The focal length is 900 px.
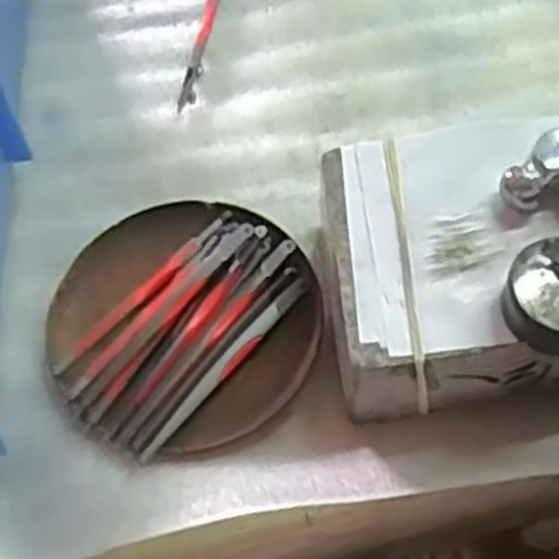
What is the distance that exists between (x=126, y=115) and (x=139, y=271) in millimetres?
100

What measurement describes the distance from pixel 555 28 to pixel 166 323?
0.26 metres

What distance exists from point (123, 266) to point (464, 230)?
0.496ft

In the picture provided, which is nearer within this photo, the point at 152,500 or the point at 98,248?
the point at 152,500

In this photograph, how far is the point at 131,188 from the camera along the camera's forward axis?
0.43 meters

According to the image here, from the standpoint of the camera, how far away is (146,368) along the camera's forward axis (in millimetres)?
368

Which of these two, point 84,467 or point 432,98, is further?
point 432,98

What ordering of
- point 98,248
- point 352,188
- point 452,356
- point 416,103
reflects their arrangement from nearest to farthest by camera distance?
point 452,356
point 352,188
point 98,248
point 416,103

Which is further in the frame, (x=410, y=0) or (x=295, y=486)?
(x=410, y=0)

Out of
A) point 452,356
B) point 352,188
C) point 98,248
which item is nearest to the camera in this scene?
point 452,356

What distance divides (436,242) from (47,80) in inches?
9.38

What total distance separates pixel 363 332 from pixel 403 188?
6.3 cm

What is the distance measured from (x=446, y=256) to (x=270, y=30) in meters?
0.20

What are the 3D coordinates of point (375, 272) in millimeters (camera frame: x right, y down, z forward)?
(36, -3, 341)

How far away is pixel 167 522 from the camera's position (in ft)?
1.11

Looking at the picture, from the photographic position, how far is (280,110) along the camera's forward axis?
0.45 m

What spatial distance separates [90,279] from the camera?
39.8cm

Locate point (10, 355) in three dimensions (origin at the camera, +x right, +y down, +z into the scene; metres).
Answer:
(-0.115, 0.032, 0.388)

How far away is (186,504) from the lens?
1.116 feet

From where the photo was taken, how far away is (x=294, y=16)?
484 mm

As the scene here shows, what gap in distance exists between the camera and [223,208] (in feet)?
1.34

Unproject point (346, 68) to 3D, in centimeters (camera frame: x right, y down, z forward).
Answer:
(3.4, -10.9, 46.5)

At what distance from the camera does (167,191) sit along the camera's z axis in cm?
43.0
